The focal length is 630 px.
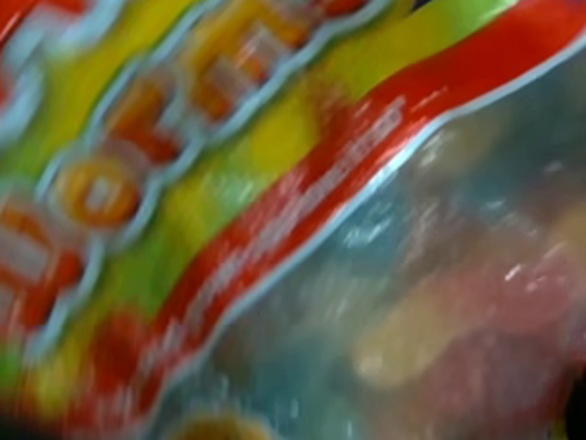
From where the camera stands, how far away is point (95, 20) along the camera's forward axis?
6.8cm

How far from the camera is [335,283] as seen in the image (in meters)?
0.082

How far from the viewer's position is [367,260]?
0.082 metres

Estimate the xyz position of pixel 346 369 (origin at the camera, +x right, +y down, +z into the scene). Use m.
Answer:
(0.007, 0.020, 0.085)

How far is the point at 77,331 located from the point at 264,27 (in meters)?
0.044

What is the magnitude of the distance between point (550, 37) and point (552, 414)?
0.055 meters

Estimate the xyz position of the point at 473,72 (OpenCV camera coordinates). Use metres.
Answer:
(0.023, -0.019, 0.078)

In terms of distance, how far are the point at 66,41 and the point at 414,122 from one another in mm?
43

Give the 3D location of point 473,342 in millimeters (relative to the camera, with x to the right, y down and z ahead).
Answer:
(25, 17, 89)

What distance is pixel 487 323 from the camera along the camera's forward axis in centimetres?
8.8

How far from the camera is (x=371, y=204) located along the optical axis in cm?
8.0

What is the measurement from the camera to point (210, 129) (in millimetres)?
74

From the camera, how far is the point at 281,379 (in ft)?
0.276

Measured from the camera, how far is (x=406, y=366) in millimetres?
87

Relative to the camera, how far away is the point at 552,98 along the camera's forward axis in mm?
82

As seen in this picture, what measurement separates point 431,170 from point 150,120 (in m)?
0.036

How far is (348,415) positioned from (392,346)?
0.037ft
